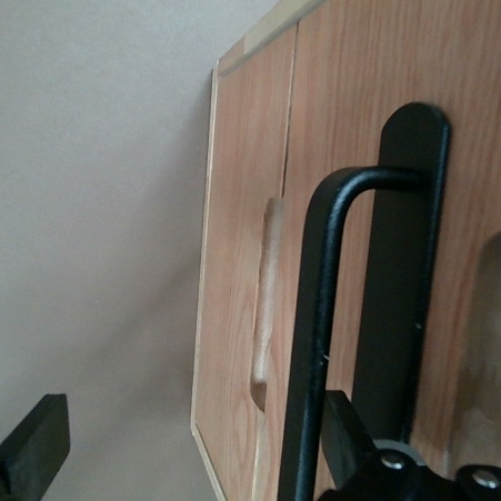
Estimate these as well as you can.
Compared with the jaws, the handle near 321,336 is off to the right.
